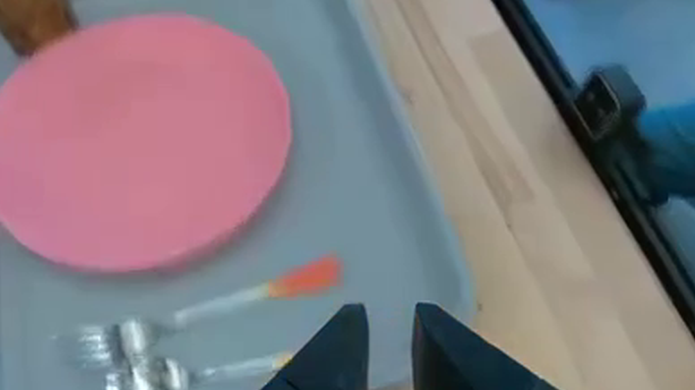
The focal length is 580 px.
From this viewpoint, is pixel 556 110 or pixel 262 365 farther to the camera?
pixel 556 110

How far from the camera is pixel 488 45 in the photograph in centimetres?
57.0

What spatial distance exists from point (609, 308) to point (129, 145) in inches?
15.81

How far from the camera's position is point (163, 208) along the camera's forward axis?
44.6 cm

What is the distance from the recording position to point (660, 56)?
1.801m

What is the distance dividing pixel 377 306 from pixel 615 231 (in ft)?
0.688

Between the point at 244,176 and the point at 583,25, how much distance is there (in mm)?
1685

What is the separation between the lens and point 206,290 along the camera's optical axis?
0.425 m

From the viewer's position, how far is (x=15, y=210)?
16.88 inches

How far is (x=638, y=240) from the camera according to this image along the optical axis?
480mm

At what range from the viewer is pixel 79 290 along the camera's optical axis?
1.372 ft

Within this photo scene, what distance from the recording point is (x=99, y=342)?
0.400 m

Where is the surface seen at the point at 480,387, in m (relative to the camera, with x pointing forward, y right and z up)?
(0.071, 0.016, -0.024)

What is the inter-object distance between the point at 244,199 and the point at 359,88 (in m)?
0.155

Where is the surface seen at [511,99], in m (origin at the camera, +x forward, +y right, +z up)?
(0.539, 0.150, 0.087)

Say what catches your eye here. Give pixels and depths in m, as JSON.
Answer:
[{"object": "table", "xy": [563, 276], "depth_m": 0.453}]

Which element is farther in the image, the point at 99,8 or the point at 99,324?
the point at 99,8

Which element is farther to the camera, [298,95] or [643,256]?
[298,95]
